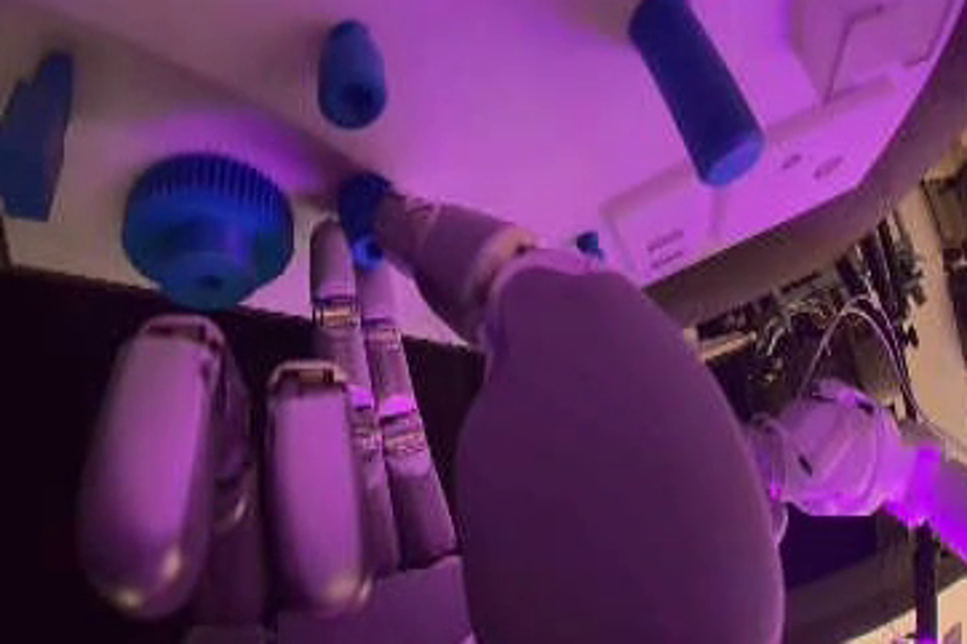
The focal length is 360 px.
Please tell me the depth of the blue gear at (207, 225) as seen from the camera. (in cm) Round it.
Looks like 9 cm.
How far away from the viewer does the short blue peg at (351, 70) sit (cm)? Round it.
Estimated at 6 cm.
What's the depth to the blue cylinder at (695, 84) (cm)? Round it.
Maybe 6 cm.
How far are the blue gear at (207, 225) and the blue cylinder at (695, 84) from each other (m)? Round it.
I get 0.13 m.
